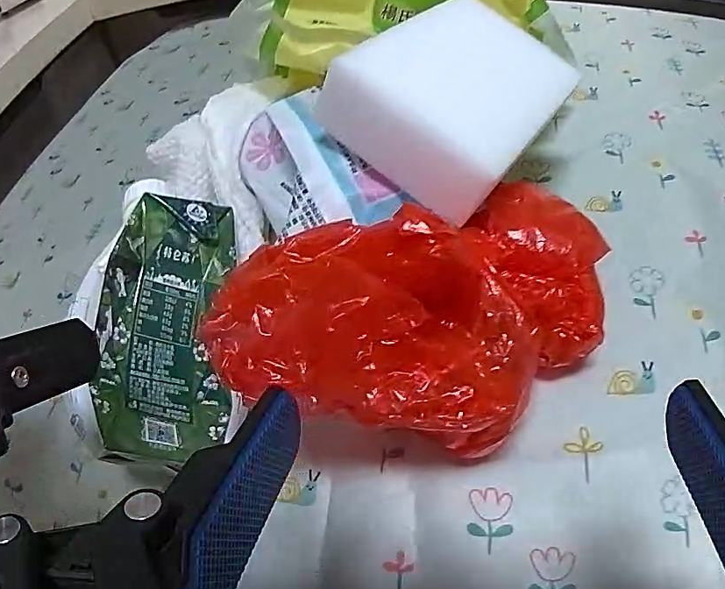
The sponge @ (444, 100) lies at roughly 6.9 inches from the camera.
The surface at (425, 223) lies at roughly 6.4 inches from the camera.
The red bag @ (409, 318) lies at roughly 5.8 inches from the camera.
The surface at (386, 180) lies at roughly 7.7 inches from the camera.
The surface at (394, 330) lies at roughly 5.8 inches from the camera.
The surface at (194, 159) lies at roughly 9.8 inches from the camera.
